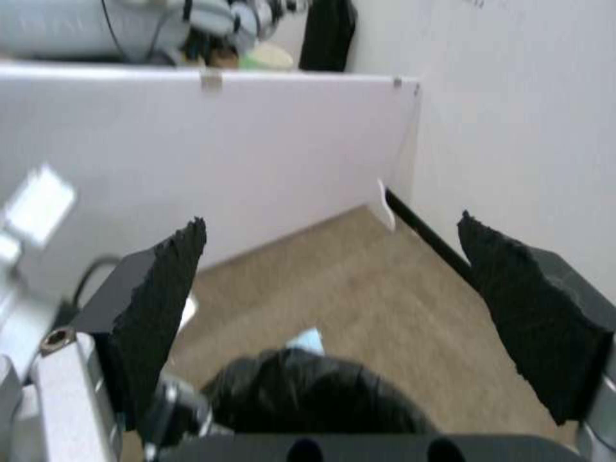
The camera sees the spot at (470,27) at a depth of 107.1 centimetres.
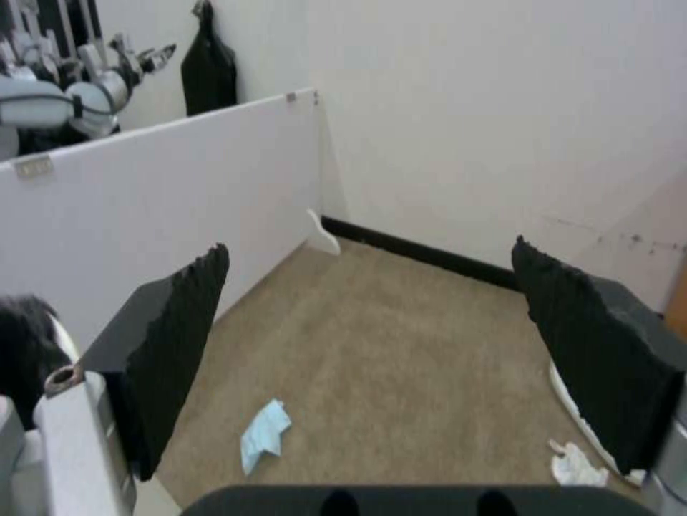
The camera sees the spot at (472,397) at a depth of 80.0 centimetres.
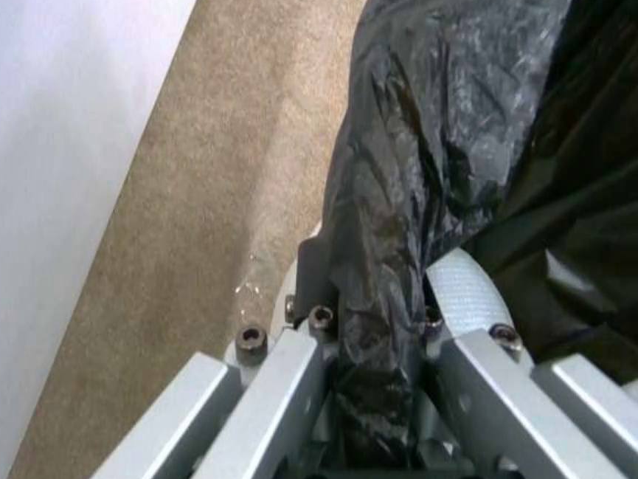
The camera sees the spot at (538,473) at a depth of 6.3 centimetres.
